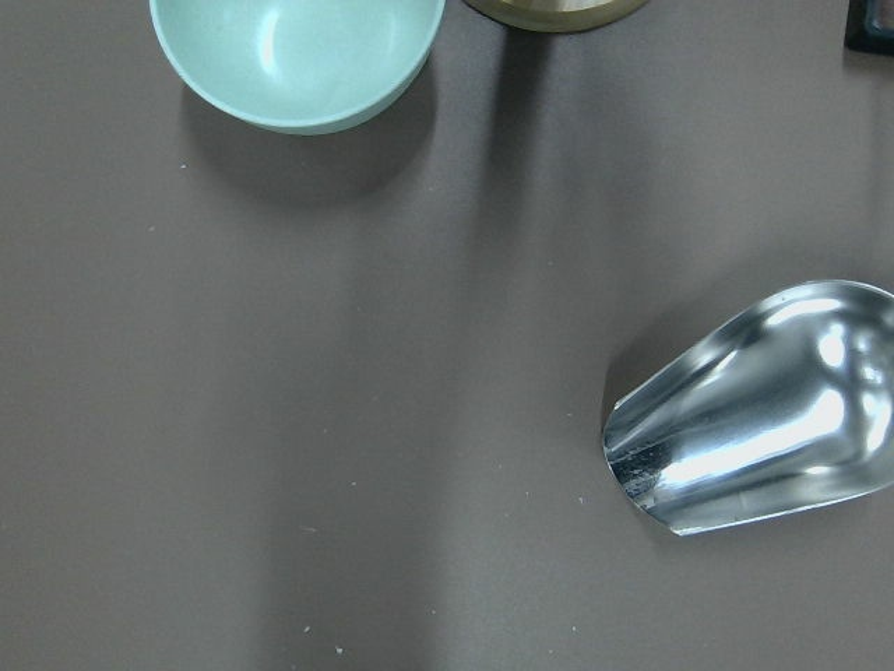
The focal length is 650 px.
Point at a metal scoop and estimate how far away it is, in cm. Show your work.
Pixel: (763, 413)
Opposite edges: (736, 315), (778, 516)
Span in pixels = sqrt((778 - 736)^2 + (516 - 315)^2) = 205 px
True span: about 9.6 cm
Distance from the camera = focal length * true span / span in pixels = 650 * 9.6 / 205 = 30.4 cm
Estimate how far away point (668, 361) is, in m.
0.328
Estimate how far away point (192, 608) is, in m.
0.327
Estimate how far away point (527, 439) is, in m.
0.328
